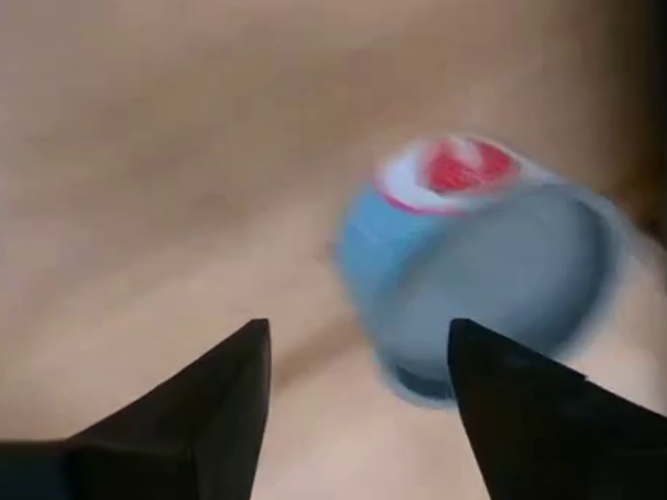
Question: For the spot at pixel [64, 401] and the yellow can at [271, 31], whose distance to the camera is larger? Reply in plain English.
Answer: I can't answer that: there isn't a yellow can in the photo.

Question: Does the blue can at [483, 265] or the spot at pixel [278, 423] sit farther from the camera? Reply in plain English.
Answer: Comparing how far the blue can at [483, 265] and the spot at pixel [278, 423] are from the camera, the farther is the spot at pixel [278, 423].

